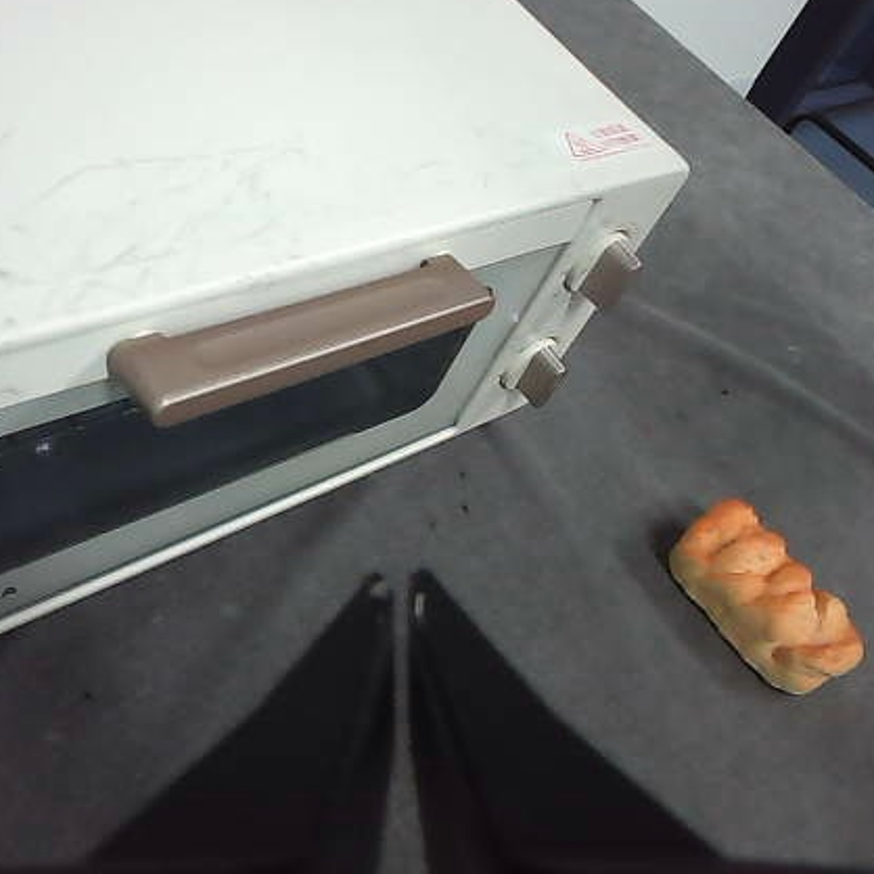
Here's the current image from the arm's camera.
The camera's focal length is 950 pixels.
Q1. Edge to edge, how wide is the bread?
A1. 5.8 cm

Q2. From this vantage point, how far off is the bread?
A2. 50.1 cm

